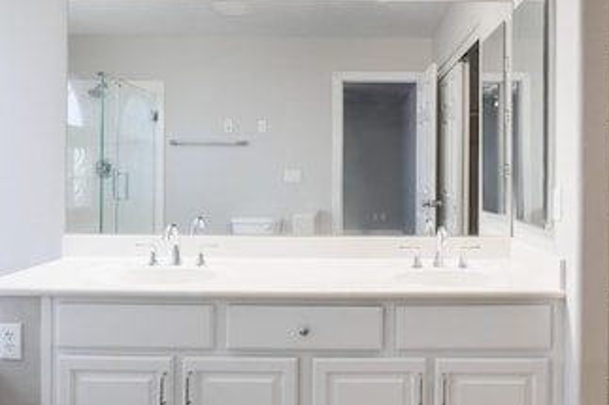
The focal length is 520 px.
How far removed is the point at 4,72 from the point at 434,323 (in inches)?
84.4

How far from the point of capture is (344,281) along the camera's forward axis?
1949 millimetres

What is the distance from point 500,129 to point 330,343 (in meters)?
1.18

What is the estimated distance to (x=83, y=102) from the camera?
2.42m

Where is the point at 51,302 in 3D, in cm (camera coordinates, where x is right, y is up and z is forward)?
(-87, -34, 195)

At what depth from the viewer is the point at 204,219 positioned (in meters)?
2.41

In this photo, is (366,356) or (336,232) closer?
(366,356)

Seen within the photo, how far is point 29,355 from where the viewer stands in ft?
6.57

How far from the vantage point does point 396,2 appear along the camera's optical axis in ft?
7.40

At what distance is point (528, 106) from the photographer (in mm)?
1958

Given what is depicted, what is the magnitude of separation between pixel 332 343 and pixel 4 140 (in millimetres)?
1741

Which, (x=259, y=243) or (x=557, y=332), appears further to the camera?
(x=259, y=243)

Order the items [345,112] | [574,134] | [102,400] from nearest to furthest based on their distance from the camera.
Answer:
1. [574,134]
2. [102,400]
3. [345,112]

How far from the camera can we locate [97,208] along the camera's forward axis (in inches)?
96.5

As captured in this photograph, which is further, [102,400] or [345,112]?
[345,112]

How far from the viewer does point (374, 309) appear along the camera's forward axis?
1.80m

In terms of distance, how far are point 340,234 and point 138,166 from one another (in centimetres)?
96

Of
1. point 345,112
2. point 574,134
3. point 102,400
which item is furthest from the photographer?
point 345,112

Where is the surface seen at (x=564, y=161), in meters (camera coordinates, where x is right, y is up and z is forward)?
(0.90, 0.14, 1.69)

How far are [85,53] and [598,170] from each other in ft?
7.12

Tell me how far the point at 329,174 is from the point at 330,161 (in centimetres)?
6

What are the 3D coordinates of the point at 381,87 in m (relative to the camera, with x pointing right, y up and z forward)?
(0.36, 0.53, 2.31)

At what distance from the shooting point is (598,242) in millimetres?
1600
